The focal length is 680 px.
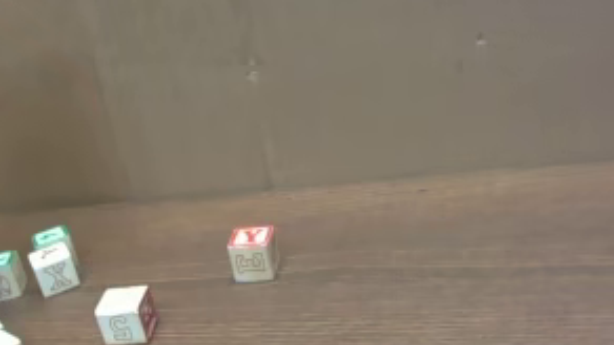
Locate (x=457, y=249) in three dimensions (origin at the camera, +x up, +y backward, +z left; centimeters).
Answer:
(-5.5, -50.0, -10.5)

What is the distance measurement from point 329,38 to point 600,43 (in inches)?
8.25

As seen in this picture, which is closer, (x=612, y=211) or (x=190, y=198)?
(x=612, y=211)

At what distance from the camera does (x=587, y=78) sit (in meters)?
0.578

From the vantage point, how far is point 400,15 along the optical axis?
0.579m

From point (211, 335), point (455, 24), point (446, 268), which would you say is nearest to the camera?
point (211, 335)

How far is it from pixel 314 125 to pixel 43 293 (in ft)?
0.911

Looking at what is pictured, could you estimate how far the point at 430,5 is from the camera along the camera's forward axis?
1.878 feet

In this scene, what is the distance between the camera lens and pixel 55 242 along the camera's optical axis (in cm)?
54.3

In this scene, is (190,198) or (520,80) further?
(190,198)

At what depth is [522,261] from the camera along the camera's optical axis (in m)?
0.474

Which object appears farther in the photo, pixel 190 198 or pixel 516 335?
pixel 190 198

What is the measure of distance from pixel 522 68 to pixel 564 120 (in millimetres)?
57

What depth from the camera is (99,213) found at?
668 millimetres

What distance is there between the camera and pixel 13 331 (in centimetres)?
48.2

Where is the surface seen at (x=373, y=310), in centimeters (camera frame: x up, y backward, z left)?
(-8.9, -44.4, -4.1)

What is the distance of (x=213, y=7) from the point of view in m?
0.597

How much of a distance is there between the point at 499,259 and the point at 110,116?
384 mm

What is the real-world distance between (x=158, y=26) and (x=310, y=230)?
0.229m

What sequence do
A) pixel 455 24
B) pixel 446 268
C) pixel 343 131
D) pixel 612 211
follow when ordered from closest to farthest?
pixel 446 268, pixel 612 211, pixel 455 24, pixel 343 131

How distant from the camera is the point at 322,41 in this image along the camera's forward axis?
596 mm

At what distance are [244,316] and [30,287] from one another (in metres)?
0.206

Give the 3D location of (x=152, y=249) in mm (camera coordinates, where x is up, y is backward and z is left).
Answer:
(-66, -573, 133)
